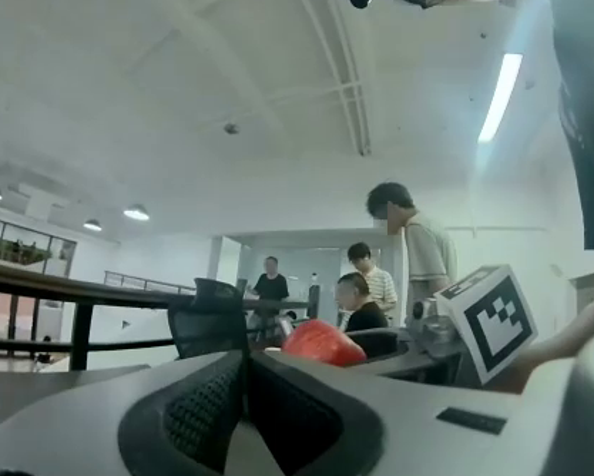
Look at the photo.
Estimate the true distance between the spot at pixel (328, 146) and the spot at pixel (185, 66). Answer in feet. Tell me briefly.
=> Around 8.1 feet, point to point.
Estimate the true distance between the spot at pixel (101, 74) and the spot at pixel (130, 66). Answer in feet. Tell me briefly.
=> Around 1.6 feet, point to point.
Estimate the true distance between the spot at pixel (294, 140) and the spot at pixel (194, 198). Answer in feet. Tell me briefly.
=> Around 7.9 feet, point to point.
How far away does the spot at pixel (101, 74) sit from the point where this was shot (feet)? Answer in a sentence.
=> It's about 5.6 feet away.
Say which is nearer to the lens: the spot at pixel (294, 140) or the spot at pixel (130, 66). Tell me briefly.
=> The spot at pixel (130, 66), by the look of it.
